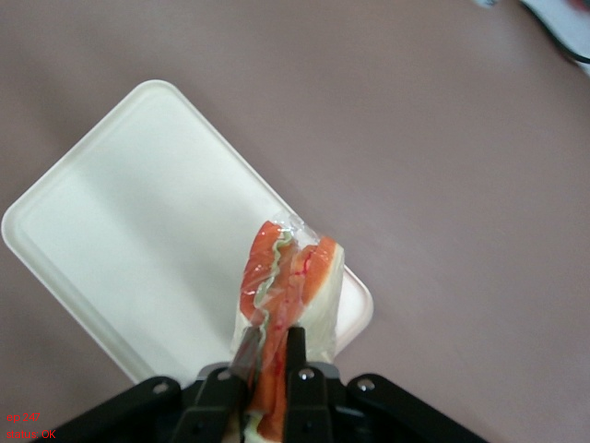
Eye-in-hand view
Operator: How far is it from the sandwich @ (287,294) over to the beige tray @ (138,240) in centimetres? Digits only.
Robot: 31.1
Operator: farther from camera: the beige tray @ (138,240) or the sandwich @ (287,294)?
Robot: beige tray
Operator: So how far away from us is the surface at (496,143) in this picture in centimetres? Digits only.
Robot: 42.5
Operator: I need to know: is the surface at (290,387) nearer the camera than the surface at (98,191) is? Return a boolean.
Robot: True
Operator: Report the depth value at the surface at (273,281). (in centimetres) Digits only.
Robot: 17.4
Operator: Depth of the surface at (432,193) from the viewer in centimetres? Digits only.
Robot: 42.2
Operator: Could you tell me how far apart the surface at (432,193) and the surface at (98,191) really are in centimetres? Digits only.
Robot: 39.8
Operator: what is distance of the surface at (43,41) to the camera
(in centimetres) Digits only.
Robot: 42.8
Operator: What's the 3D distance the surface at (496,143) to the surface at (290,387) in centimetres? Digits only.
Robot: 42.6
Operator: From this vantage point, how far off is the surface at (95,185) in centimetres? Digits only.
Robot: 41.9
